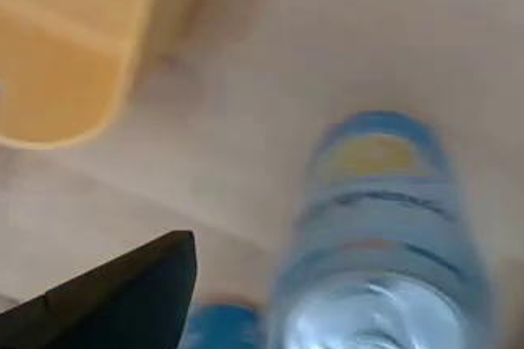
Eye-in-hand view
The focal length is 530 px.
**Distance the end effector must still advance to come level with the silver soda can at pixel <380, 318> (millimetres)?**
approximately 9 millimetres

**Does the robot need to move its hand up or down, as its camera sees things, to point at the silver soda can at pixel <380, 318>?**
down

